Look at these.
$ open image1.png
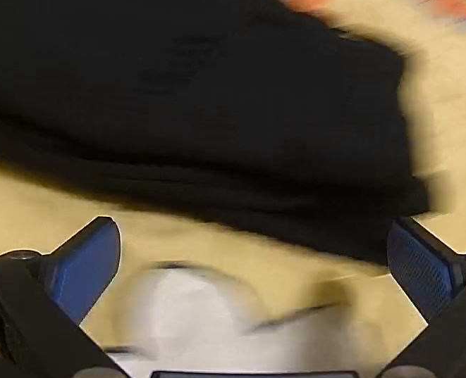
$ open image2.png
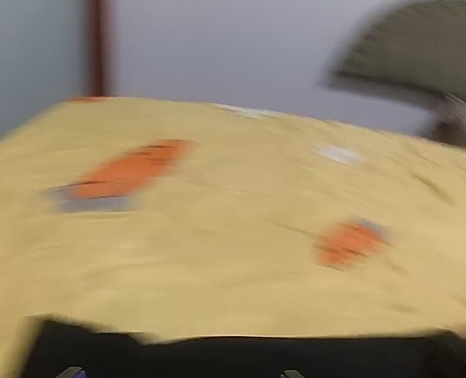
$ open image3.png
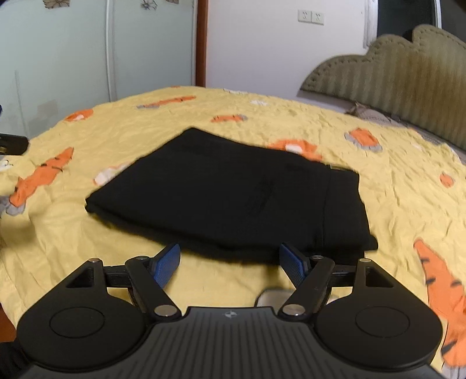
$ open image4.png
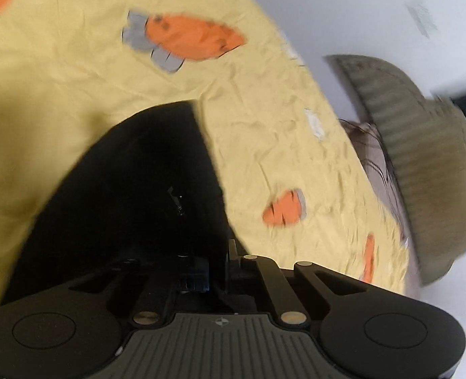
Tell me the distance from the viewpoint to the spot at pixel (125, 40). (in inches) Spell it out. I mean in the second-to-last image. Thirty-two inches.
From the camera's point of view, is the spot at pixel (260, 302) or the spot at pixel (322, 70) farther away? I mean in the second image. The spot at pixel (322, 70).
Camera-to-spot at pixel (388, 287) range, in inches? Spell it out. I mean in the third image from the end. Fourteen inches.
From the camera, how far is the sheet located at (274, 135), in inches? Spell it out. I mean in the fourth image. Thirteen inches.
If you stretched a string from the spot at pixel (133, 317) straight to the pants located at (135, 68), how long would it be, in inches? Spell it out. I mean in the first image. Four inches.
